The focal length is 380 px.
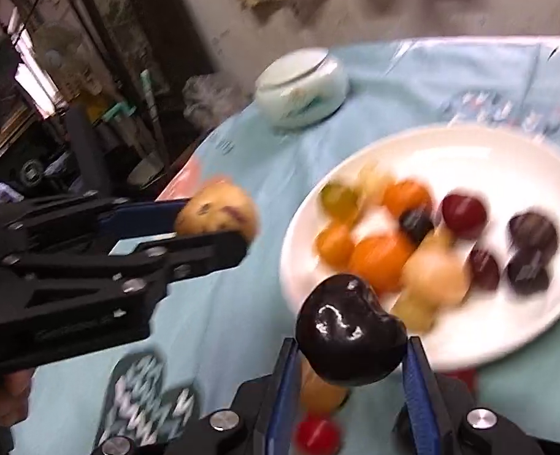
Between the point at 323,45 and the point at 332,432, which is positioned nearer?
the point at 332,432

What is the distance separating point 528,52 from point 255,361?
54.0 cm

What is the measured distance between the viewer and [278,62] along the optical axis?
52.5 cm

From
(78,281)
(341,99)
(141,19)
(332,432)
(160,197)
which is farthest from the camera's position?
(141,19)

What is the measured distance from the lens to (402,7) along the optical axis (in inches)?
37.79

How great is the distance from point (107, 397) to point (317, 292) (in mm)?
335

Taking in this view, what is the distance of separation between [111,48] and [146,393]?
6.111 feet

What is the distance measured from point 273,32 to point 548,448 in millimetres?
1492

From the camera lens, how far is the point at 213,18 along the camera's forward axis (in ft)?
4.704

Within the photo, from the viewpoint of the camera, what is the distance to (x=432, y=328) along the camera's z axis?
0.760ft

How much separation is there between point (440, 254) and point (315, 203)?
0.152 m

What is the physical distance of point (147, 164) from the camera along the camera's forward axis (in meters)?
2.390

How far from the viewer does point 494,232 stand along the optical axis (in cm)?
26.2

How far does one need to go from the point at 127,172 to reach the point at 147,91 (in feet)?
3.493

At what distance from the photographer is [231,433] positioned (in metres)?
0.075

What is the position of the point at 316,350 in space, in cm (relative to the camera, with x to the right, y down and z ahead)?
(1.0, 3.7, 10.8)

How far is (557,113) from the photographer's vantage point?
322 mm

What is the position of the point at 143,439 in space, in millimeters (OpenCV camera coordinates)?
(-132, 183, 285)

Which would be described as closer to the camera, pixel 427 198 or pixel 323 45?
pixel 427 198

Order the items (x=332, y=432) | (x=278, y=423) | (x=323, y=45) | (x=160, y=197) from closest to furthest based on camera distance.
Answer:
(x=278, y=423) → (x=332, y=432) → (x=160, y=197) → (x=323, y=45)

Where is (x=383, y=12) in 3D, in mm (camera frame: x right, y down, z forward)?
(288, -681, 1013)

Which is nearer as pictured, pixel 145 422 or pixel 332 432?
pixel 332 432

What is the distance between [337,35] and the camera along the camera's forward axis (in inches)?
46.24
